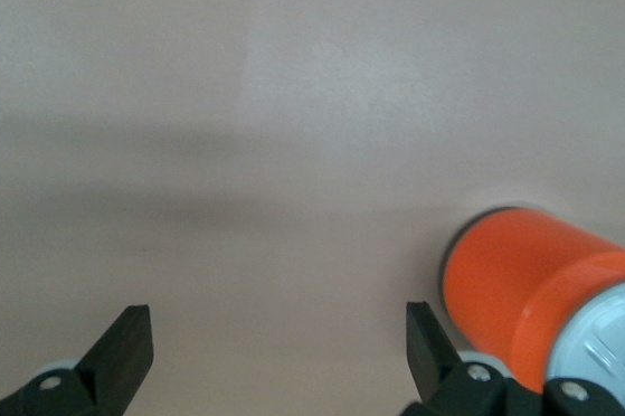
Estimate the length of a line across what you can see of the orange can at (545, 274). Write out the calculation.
Physical size ≈ 16.9 cm
Opposite edges: (466, 336), (595, 236)
Apparent size = sqrt((595 - 466)^2 + (336 - 236)^2) = 163 px
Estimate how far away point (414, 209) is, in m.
0.526
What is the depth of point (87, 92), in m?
0.485
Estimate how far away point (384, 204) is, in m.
0.523
